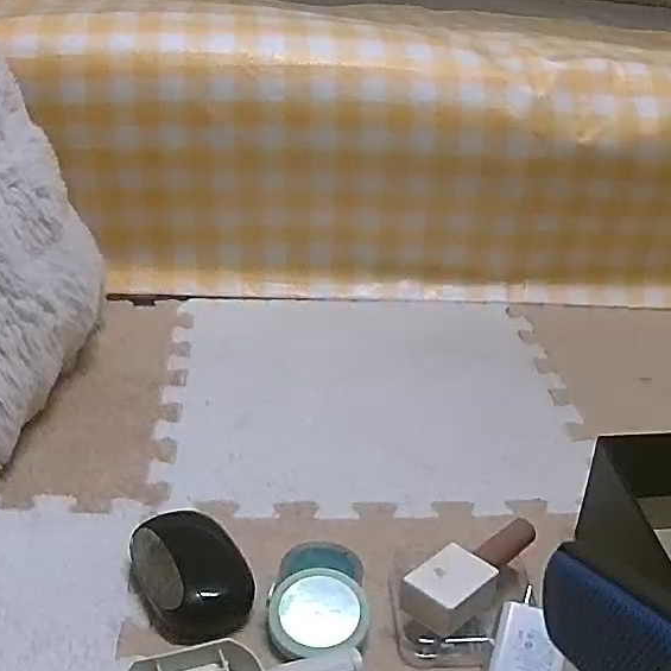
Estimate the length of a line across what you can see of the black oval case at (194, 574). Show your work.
True span: about 5.6 cm
Opposite edges: (141, 605), (238, 549)
Span in pixels = sqrt((238 - 141)^2 + (605 - 549)^2) = 112 px
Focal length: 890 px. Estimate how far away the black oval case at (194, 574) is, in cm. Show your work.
Depth = focal length * true span / span in pixels = 890 * 5.6 / 112 = 44.5 cm
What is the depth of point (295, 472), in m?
0.545
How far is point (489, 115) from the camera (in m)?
0.664
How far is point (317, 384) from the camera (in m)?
0.643
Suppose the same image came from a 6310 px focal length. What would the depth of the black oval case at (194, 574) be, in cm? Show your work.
Depth = focal length * true span / span in pixels = 6310 * 5.6 / 112 = 315.5 cm
